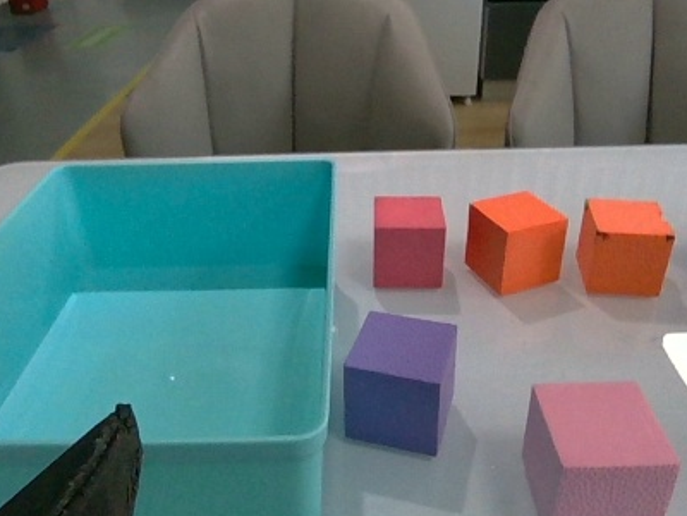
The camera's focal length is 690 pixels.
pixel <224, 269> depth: 61 centimetres
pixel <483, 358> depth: 51 centimetres
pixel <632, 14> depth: 103 centimetres
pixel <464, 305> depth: 57 centimetres
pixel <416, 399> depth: 40 centimetres
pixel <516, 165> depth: 82 centimetres
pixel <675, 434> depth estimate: 43 centimetres
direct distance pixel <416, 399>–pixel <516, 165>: 50 centimetres
